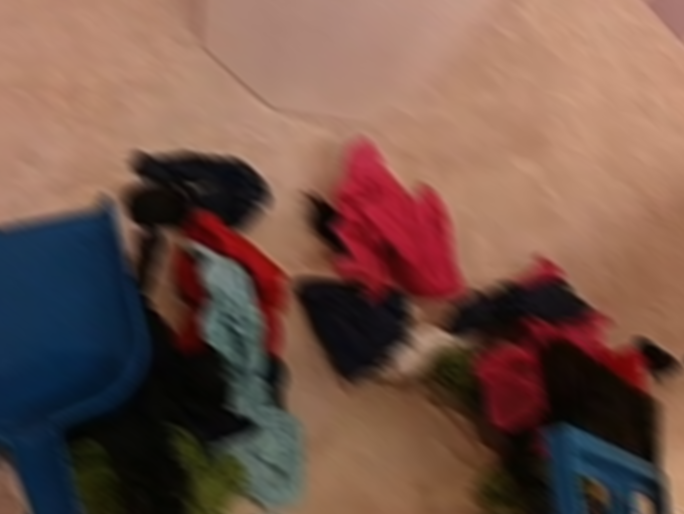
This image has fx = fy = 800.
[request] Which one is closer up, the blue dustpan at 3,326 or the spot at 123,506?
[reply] spot at 123,506
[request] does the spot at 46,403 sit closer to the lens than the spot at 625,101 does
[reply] Yep.
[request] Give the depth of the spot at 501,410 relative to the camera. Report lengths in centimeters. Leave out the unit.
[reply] 38.3
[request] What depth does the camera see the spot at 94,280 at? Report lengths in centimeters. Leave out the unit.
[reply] 36.3
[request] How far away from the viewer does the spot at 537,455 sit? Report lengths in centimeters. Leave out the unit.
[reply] 38.9
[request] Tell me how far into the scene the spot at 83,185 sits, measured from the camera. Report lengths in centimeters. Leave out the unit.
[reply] 39.9
